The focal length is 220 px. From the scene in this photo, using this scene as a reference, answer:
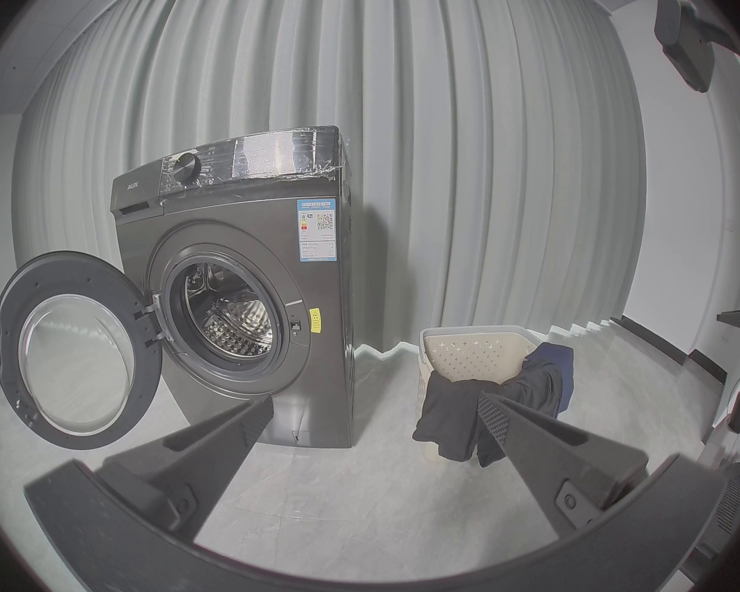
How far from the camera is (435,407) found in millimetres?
453

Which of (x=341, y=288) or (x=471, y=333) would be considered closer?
(x=341, y=288)

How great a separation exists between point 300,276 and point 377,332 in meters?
0.73

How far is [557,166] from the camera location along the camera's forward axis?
2.602 ft

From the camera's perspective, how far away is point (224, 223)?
361mm

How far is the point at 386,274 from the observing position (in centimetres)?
94.5

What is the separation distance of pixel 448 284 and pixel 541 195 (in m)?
0.68

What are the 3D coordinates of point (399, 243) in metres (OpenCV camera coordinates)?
(0.126, -0.228, 0.934)

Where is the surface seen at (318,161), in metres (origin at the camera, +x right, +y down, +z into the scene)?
(-0.085, -0.222, 0.321)

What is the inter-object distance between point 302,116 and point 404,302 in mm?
955

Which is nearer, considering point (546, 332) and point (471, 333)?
point (471, 333)

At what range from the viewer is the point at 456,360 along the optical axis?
700mm

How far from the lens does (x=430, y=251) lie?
954 millimetres

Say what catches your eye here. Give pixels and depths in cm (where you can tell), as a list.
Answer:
- steel drum (229, 313): 74.8 cm
- washer (244, 285)

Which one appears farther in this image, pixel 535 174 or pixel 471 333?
pixel 535 174

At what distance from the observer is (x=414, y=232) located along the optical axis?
3.163 feet

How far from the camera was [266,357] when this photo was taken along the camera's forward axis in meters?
0.47

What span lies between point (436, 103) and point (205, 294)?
1194 mm
